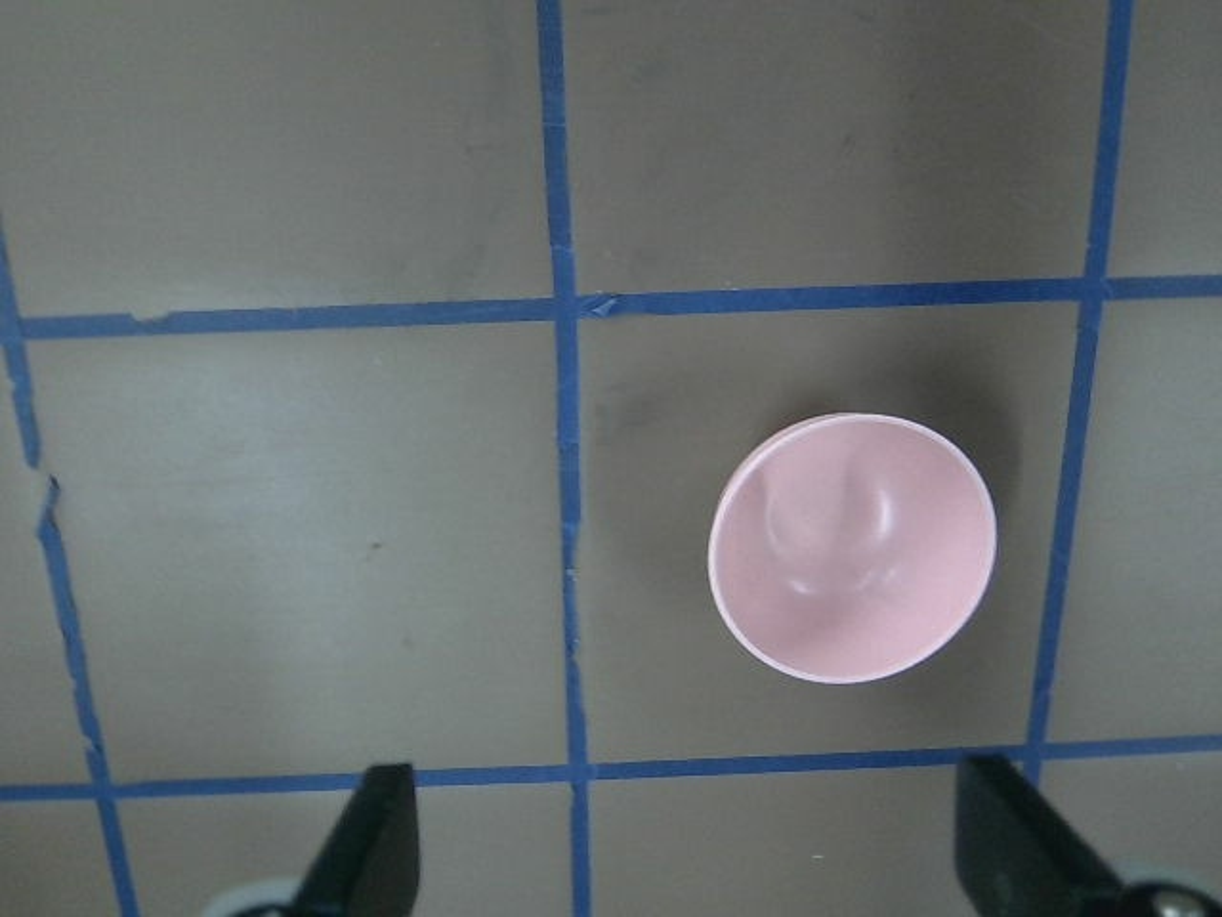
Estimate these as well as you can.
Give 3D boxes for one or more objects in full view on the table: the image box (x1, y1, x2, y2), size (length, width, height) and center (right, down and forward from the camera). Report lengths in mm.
pink bowl: [708, 415, 997, 684], [117, 114, 50], [101, 37, 398] mm

